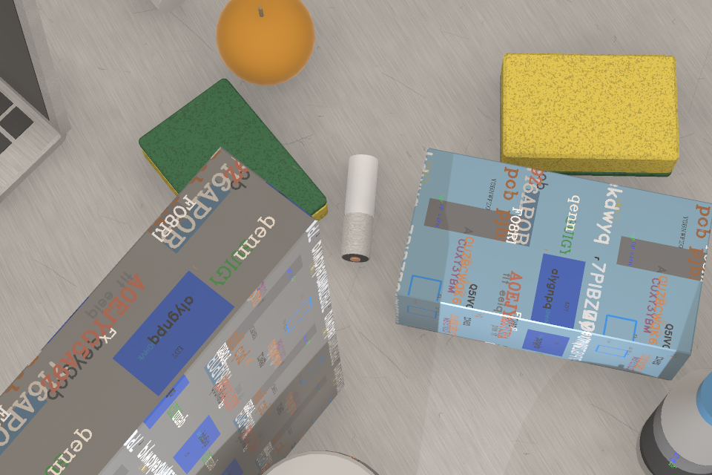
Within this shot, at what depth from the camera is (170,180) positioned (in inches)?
36.97

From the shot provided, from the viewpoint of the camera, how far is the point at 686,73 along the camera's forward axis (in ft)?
3.212

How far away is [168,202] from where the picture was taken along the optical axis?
0.962 m

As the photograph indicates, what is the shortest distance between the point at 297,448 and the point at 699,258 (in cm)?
26.0

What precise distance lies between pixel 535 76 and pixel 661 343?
192mm

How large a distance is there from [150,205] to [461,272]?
0.213 meters

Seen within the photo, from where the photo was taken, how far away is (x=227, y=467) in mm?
787

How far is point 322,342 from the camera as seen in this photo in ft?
2.579

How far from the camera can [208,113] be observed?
0.952m

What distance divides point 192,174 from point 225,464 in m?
0.226

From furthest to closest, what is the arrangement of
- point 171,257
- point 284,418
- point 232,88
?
point 232,88 → point 284,418 → point 171,257

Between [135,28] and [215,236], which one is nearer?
[215,236]

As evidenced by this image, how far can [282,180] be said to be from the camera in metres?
0.937

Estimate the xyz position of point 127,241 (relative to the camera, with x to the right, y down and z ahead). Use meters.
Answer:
(-0.143, 0.003, 0.955)

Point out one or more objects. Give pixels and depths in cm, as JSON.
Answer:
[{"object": "battery", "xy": [359, 208], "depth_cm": 93.8}]

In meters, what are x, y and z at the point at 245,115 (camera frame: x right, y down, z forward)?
(-0.069, -0.076, 0.951)

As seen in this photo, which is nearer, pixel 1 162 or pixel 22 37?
pixel 22 37

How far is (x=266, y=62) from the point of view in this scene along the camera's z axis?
3.084 ft
